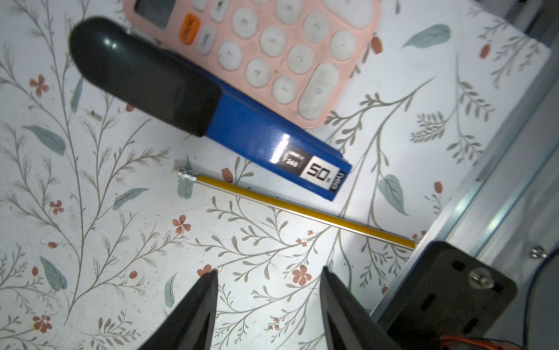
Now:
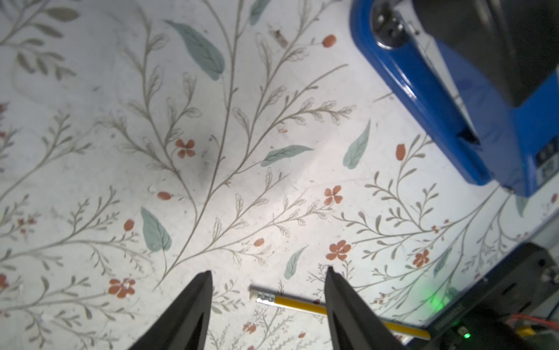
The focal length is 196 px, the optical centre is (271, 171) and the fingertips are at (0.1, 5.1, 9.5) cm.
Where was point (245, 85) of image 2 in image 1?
[83, 153]
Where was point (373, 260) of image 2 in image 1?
[247, 281]
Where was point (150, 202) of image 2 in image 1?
[44, 251]
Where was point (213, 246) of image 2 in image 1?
[98, 282]
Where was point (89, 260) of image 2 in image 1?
[16, 302]
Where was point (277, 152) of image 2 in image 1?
[122, 196]
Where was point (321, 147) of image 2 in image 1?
[154, 185]
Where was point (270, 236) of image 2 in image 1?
[140, 268]
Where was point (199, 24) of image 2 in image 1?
[42, 122]
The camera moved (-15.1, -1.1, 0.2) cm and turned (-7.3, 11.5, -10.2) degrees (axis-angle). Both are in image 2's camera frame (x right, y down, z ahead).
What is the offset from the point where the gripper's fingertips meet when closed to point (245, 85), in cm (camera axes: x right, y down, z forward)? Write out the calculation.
Same point in image 1: (83, 153)
Lens distortion: small
With the camera's turn undone = (83, 153) rotated by (7.3, -11.5, 10.2) degrees = (-11, 71)
Parallax in x = -11 - 245 = -256 px
Pixels from centre = -11 - 271 = -282 px
Depth = (focal length · move right - pixels from centre · move ahead) / parallax = (196 · (-15.1) - (-282) · 0.2) / (-256) = (-2959.6 - (-56.4)) / (-256) = -2903.2 / (-256) = 11.3 cm
Right of the camera ≈ -1.5 cm
Down from the camera ≈ -4.6 cm
Offset = (right, down, depth) - fingertips = (-1.5, -4.6, 11.3) - (0.1, 5.1, 9.5) = (-1.6, -9.7, 1.8) cm
If I closed now, would that point be between the fingertips? no
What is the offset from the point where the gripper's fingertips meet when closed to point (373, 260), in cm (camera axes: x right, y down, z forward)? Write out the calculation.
Same point in image 1: (247, 281)
Lens distortion: small
With the camera's turn undone = (247, 281) rotated by (7.3, -11.5, 10.2) degrees = (191, 246)
Parallax in x = 191 - 373 = -182 px
Pixels from centre = 191 - 271 = -80 px
Depth = (focal length · move right - pixels from centre · move ahead) / parallax = (196 · (-15.1) - (-80) · 0.2) / (-182) = (-2959.6 - (-16)) / (-182) = -2943.6 / (-182) = 16.2 cm
Right of the camera ≈ 8.5 cm
Down from the camera ≈ 6.8 cm
Offset = (right, down, depth) - fingertips = (8.5, 6.8, 16.2) - (0.1, 5.1, 9.5) = (8.4, 1.7, 6.7) cm
If I closed now, would that point be between the fingertips? no
